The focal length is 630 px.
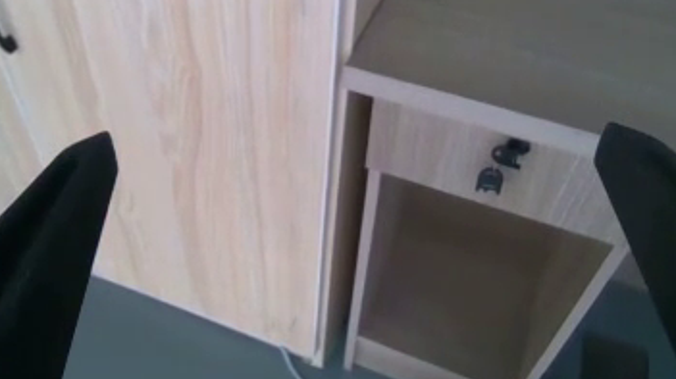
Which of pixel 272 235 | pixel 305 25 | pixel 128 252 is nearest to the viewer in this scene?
pixel 305 25

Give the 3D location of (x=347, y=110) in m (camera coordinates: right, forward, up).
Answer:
(0.009, 0.636, 0.080)

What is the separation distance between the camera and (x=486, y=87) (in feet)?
1.887

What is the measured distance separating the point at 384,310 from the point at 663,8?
0.647 m

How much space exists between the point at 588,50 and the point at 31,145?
2.607 ft

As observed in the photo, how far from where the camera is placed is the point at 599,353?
1.178 meters

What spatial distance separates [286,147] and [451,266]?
552 mm

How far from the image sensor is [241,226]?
87.6 centimetres

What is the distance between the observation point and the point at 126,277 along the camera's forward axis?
3.881 ft

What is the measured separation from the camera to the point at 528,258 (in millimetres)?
1168

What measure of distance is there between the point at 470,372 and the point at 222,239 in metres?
0.466

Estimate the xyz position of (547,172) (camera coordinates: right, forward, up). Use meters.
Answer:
(0.195, 0.599, 0.016)

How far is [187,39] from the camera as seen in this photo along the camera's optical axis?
25.05 inches

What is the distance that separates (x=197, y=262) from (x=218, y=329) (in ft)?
0.839

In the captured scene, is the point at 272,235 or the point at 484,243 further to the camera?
the point at 484,243

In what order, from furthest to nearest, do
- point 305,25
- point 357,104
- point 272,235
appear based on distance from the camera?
point 272,235 → point 357,104 → point 305,25

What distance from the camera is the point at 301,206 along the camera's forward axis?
783 millimetres

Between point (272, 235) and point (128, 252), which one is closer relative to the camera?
point (272, 235)

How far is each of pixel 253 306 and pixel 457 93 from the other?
2.023 feet

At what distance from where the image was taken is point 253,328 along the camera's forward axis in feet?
3.685

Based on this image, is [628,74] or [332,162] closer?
[628,74]

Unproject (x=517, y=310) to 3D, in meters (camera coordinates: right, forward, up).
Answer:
(0.308, 1.109, -0.211)

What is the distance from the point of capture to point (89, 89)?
769 mm
